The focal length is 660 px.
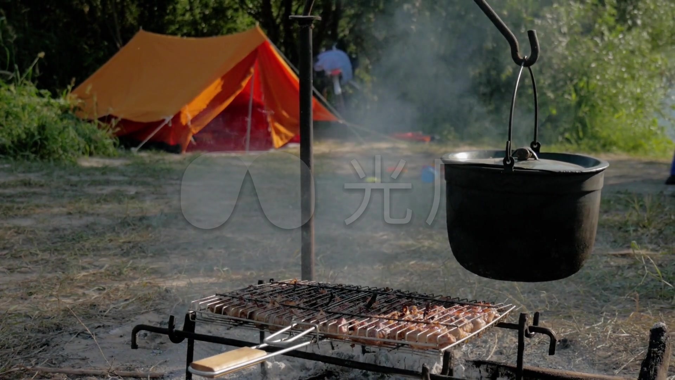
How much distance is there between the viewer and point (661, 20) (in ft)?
34.4

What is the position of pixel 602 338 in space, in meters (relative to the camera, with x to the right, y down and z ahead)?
(1.06, 0.59, 2.63)

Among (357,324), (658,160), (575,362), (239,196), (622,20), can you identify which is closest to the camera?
(357,324)

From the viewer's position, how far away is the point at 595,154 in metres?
8.70

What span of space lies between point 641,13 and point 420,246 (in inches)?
319

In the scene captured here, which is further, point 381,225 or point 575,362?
point 381,225

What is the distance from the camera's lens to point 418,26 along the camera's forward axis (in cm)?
971

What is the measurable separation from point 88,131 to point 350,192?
3.42 m

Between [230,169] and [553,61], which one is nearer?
[230,169]

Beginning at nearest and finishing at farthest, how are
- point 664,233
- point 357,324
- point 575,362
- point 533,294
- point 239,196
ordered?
point 357,324, point 575,362, point 533,294, point 664,233, point 239,196

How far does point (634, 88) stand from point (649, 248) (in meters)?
6.29

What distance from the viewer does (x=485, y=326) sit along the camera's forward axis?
71.9 inches

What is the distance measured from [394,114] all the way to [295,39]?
2459 millimetres

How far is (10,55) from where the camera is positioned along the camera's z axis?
1009 cm

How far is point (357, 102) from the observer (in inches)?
441

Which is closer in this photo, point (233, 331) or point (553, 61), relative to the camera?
point (233, 331)

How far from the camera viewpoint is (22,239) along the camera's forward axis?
4.00 metres

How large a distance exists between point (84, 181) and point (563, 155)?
16.0 feet

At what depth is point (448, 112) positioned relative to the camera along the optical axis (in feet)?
32.9

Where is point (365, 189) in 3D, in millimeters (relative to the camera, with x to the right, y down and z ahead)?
(246, -8, 5855)

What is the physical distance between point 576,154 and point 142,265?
2.41 metres

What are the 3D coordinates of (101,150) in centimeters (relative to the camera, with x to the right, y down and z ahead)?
(-270, -46, 754)

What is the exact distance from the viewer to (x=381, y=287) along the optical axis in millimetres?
3316
